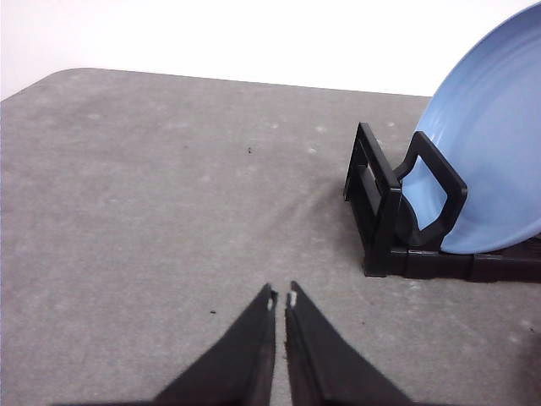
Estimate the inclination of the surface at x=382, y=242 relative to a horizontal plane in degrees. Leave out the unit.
89
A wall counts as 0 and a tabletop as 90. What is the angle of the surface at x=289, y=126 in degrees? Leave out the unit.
90
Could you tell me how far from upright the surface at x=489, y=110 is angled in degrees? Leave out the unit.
17
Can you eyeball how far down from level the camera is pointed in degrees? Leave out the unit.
33
